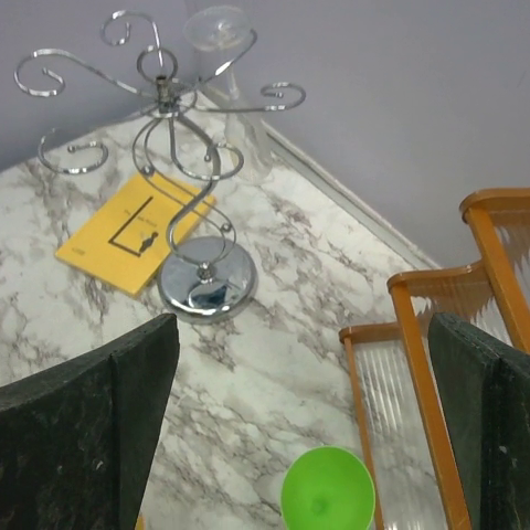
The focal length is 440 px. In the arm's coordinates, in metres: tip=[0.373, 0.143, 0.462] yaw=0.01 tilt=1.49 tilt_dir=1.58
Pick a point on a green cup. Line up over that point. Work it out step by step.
Green cup: at (328, 494)
Going straight down, the gripper lands at: (275, 497)
Offset right in the picture ≈ 0.055 m
Offset up in the picture ≈ -0.006 m
Picture right, in the arm's axes = (cos(yaw), sin(yaw)) = (cos(0.01), sin(0.01)) = (1.000, 0.010)
Picture up, in the arm's axes = (-sin(yaw), cos(yaw)) = (-0.010, 1.000)
Move = offset right * picture right + offset up * picture up = 0.055 * (1.000, 0.010) + (-0.006) * (-0.010, 1.000) = (0.055, -0.005) m
Target = tip + move = (0.373, 0.143) + (0.055, -0.005) = (0.428, 0.138) m
Length of the move = sqrt(0.055^2 + (-0.005)^2) = 0.055 m
Lined up before the move (within 0.02 m)? 0.055 >= 0.02, so no
